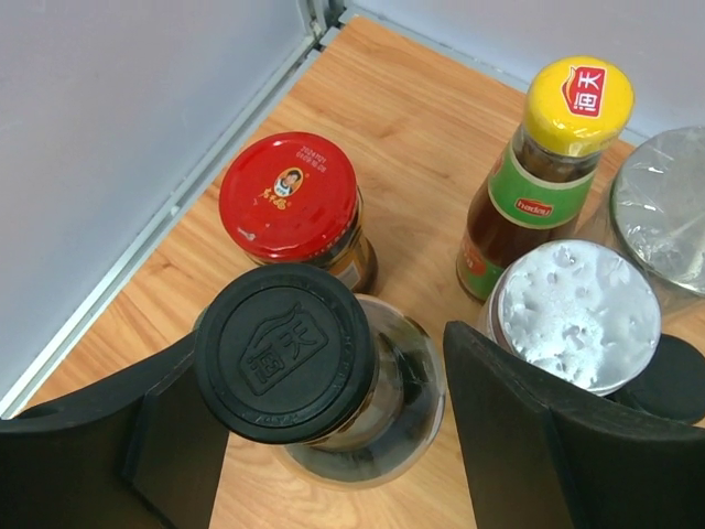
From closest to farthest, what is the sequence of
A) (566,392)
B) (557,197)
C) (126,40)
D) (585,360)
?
(566,392) < (585,360) < (557,197) < (126,40)

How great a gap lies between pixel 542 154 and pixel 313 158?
101mm

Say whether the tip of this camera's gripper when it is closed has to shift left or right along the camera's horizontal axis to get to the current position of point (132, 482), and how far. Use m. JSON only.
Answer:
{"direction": "left", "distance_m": 0.031}

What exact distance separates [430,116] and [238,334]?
328 mm

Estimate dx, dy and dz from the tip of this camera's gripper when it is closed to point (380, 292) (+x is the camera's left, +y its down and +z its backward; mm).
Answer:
(-23, 0, -189)

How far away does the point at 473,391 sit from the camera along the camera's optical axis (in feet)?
0.378

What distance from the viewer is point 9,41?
26.2cm

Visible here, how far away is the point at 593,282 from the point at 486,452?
97 mm

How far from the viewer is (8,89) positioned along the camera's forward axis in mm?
275

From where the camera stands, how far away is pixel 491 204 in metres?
0.216

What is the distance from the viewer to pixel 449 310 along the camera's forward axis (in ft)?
1.075

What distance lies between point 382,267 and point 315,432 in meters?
0.265

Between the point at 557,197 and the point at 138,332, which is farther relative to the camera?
the point at 138,332

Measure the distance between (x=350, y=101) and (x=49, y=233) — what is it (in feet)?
0.837

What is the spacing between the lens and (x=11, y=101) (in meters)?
0.280

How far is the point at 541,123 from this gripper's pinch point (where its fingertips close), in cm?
9.3

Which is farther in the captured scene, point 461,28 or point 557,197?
point 461,28

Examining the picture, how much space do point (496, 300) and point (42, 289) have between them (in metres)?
0.357

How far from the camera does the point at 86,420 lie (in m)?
0.067

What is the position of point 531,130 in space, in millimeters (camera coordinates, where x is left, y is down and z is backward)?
(-61, -46, -163)

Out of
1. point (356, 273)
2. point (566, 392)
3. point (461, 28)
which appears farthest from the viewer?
point (461, 28)

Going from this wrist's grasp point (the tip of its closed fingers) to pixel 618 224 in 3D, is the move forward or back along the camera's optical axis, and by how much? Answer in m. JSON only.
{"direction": "forward", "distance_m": 0.028}

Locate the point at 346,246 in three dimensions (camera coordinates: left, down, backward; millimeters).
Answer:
(3, -9, -233)

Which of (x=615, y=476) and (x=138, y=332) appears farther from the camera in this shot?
(x=138, y=332)

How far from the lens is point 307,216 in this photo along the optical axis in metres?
0.213

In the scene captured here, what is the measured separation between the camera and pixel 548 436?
0.073 m

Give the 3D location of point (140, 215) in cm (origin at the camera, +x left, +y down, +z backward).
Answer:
(18.8, -4.3, -41.7)
